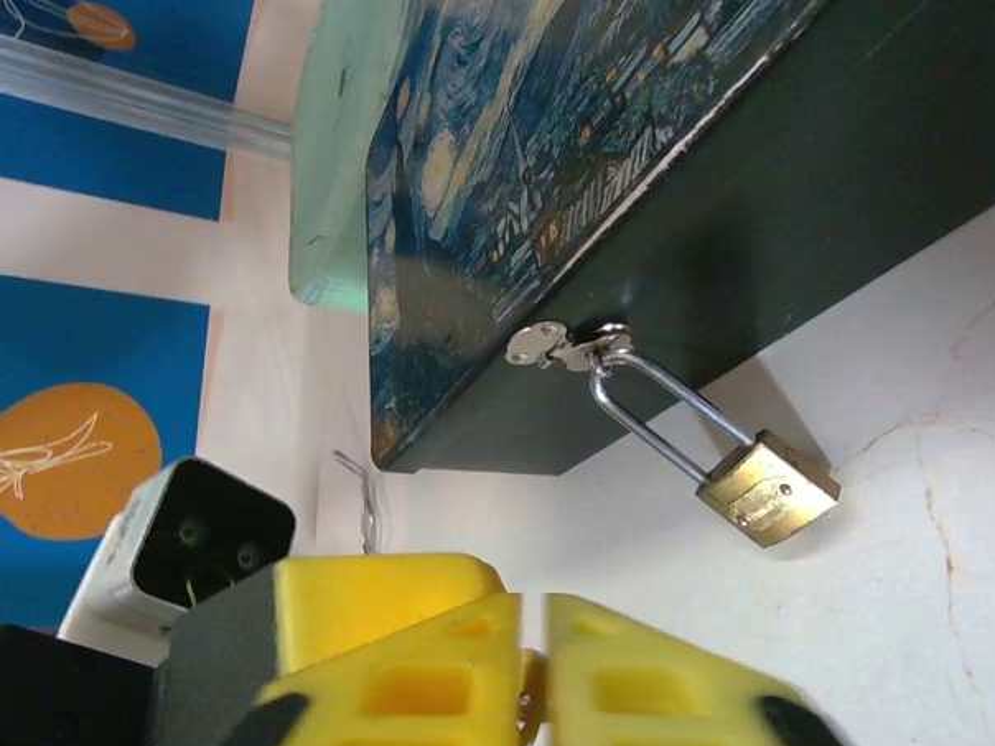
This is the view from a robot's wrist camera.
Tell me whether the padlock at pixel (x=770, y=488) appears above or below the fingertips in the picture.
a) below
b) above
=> b) above
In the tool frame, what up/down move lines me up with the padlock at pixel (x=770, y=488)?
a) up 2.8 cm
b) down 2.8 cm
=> b) down 2.8 cm
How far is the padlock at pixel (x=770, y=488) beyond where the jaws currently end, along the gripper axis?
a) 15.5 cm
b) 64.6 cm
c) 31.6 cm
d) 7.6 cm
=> d) 7.6 cm
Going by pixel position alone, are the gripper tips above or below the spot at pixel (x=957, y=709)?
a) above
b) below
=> a) above
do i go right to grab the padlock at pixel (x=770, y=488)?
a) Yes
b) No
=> a) Yes
